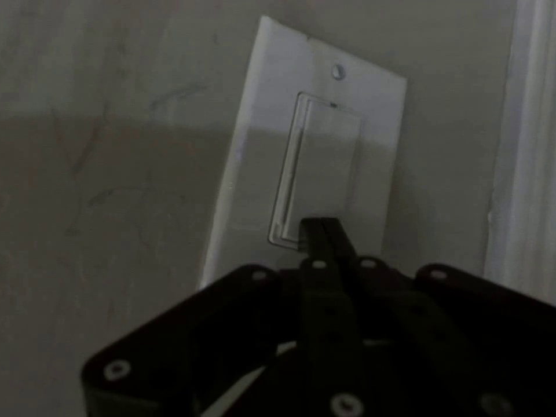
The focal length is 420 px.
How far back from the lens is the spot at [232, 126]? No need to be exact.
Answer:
18 cm.
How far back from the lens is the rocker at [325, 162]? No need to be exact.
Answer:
20 cm.
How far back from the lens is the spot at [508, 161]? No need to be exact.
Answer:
25 cm.
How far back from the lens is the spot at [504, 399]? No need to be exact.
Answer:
7 cm.
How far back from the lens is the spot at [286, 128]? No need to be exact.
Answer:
19 cm.
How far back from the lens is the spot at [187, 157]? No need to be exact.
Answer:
17 cm.
